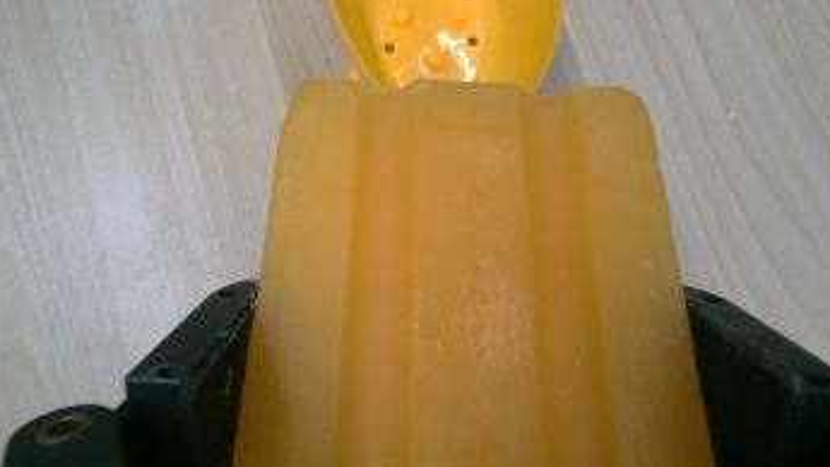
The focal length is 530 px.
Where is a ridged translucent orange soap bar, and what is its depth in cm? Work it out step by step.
Pixel: (475, 424)
Edge pixels: (256, 320), (684, 320)
Size in the image = 684 - 256 = 428 px
Real size ~ 6.5 cm
Distance = focal length * real size / size in the image = 530 * 6.5 / 428 = 8.0 cm
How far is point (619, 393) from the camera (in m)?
0.075
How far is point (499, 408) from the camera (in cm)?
7.4
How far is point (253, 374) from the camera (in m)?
0.077
